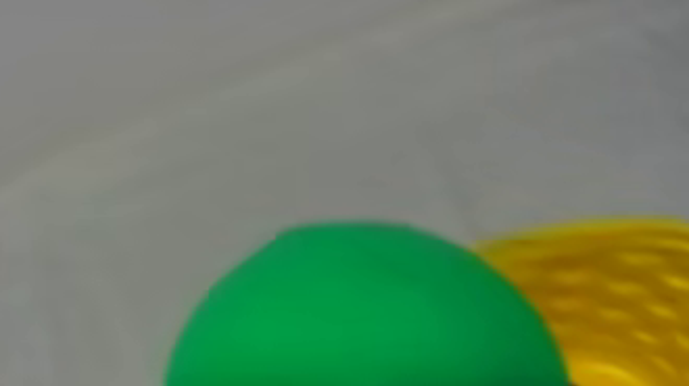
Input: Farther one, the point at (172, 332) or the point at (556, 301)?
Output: The point at (172, 332).
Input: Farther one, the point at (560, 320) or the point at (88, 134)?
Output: The point at (88, 134).
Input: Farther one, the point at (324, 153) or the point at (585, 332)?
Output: The point at (324, 153).
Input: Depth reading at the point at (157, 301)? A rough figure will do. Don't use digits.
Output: Forty-three centimetres.
